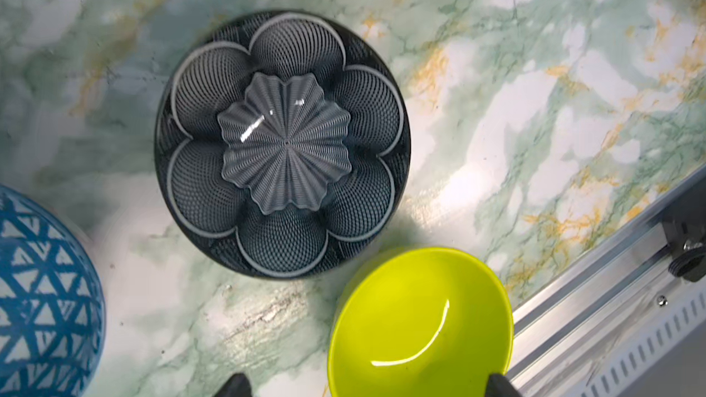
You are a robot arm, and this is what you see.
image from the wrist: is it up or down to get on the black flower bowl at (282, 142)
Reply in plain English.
To aim directly at the black flower bowl at (282, 142), the end effector must shift, in its own camera frame, up.

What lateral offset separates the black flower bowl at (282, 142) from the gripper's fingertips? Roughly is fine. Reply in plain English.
Measured sideways from the fingers, the position of the black flower bowl at (282, 142) is 2 inches left.

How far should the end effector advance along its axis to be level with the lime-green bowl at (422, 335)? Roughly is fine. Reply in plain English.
Looking down the gripper's axis, the fingertips are behind the lime-green bowl at (422, 335) by 5 inches.

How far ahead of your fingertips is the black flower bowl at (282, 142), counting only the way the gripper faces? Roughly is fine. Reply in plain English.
The black flower bowl at (282, 142) lies ahead of the gripper tips, along the gripper axis, by 5 inches.

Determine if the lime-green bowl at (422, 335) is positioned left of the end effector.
no

